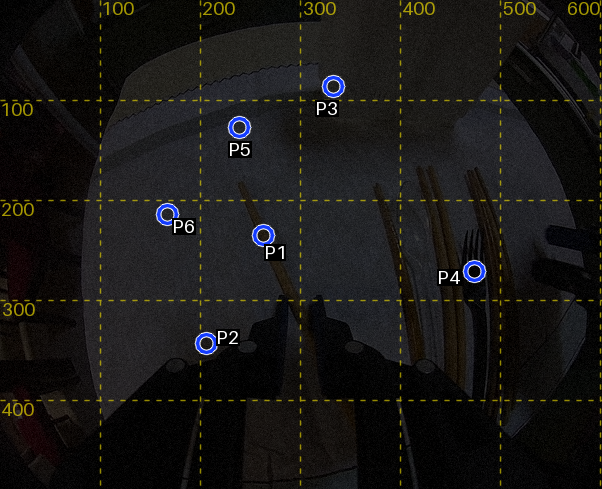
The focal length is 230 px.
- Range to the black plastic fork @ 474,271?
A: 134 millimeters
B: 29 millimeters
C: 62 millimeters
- A: 134 millimeters
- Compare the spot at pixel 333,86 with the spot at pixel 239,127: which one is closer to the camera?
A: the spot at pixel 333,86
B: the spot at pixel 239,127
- A: the spot at pixel 333,86
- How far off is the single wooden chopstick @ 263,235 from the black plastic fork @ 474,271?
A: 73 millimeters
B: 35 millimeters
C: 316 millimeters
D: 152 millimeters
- D: 152 millimeters
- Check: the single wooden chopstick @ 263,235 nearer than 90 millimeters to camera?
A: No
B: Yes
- A: No
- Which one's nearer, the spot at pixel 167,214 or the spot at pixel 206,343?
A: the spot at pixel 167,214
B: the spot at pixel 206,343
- B: the spot at pixel 206,343
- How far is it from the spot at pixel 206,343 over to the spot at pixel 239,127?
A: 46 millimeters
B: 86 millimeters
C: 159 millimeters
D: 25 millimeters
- C: 159 millimeters
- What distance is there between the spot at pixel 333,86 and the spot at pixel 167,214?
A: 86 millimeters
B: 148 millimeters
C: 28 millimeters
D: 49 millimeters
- B: 148 millimeters
